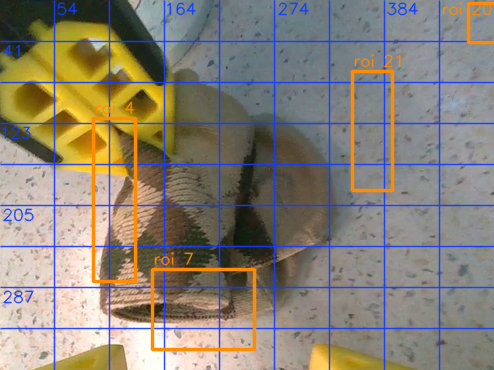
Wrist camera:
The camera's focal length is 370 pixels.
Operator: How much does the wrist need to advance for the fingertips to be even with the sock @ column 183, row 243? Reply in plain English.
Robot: 35 mm ahead.
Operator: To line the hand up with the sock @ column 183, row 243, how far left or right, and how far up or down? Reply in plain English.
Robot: Needs 11 mm left and 16 mm up to point at the sock @ column 183, row 243.
